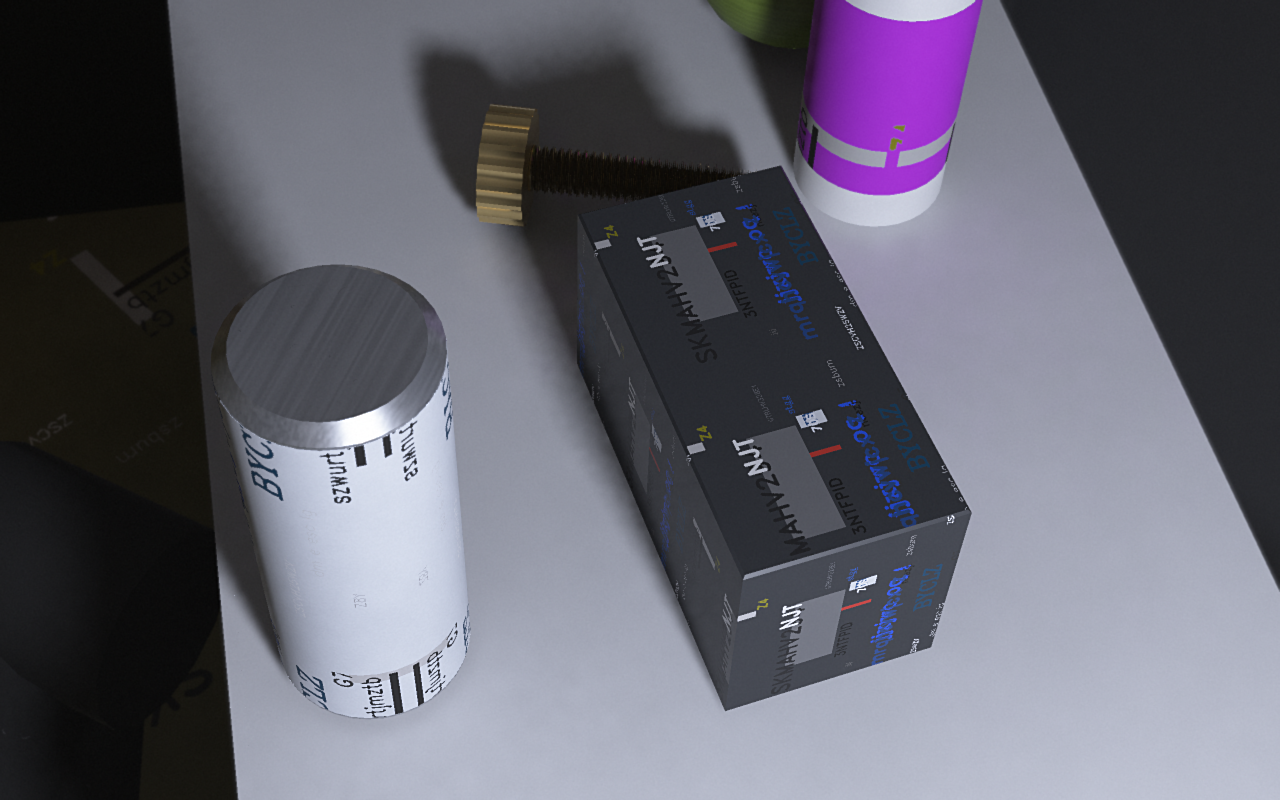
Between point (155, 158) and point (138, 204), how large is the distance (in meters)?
0.042

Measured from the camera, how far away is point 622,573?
1.806 feet

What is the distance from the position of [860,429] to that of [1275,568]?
187.3 centimetres

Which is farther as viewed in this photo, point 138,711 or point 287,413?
point 138,711

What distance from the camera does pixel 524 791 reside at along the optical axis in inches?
20.02

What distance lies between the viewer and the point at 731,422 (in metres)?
0.497

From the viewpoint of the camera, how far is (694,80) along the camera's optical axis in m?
0.674

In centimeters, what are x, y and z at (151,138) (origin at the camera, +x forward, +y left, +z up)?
(116.0, 29.7, 15.9)

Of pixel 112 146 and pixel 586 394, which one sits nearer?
pixel 586 394

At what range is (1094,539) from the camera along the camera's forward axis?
0.562 m

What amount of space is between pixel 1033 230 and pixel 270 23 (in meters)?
0.280

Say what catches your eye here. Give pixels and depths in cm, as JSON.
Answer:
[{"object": "can", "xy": [349, 483], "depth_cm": 42.7}]

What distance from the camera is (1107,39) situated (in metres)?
2.771

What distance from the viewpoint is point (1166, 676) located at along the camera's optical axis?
0.535 metres

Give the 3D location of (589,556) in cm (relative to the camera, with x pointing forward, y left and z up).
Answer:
(55.4, 1.5, -4.5)

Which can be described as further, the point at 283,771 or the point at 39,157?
the point at 39,157

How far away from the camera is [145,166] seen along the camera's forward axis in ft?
3.863

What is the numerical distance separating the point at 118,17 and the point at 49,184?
0.142m
